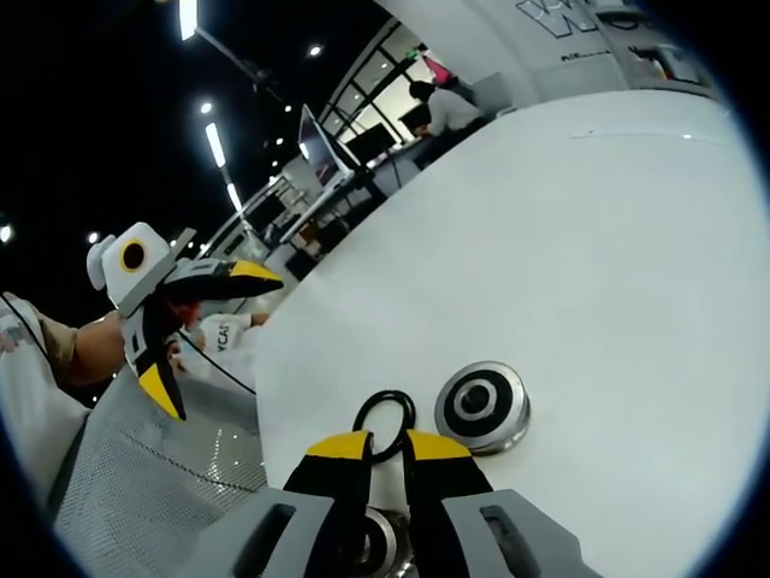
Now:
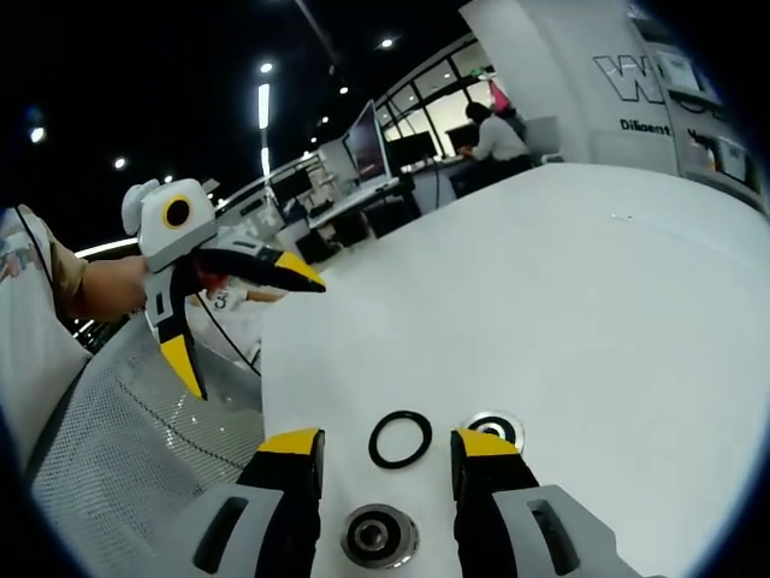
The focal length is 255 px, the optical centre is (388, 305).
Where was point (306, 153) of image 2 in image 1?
[271, 178]
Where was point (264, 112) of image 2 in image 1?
[218, 151]
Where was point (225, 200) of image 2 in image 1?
[206, 244]
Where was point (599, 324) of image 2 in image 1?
[585, 237]
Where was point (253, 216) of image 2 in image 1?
[238, 252]
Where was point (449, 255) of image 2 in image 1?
[415, 225]
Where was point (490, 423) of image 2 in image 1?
[476, 379]
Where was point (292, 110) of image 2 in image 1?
[246, 140]
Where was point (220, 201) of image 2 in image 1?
[202, 247]
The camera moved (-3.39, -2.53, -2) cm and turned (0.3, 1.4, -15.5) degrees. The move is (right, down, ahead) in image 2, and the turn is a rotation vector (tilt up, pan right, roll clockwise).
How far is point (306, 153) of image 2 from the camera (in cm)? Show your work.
In image 1: (271, 178)
Lens distortion: too large to triangulate
Depth ≈ 397.9 cm
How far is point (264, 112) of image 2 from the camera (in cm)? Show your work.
In image 1: (218, 151)
Lens distortion: too large to triangulate
Depth ≈ 201.3 cm
